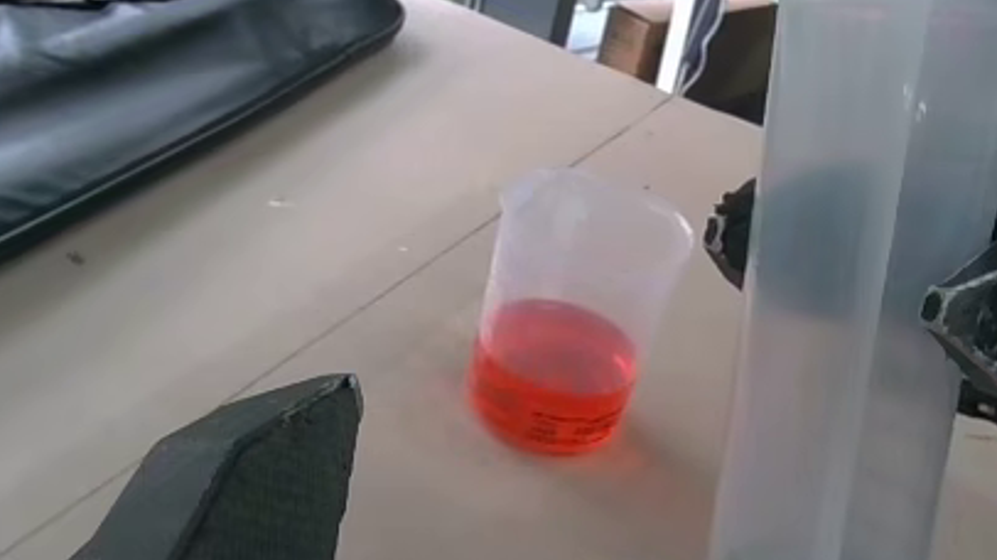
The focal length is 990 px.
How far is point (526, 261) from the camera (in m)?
0.365
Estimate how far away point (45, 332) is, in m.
0.348
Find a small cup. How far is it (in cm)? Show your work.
Position in the image: (593, 251)
Edges: (522, 449), (610, 185)
Size in pixels = √((610 − 522)² + (449 − 185)²) = 278 px
Physical size ≈ 11.2 cm
Depth = focal length × physical size ÷ size in pixels = 990 × 11.2 ÷ 278 = 39.9 cm
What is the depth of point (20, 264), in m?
0.374
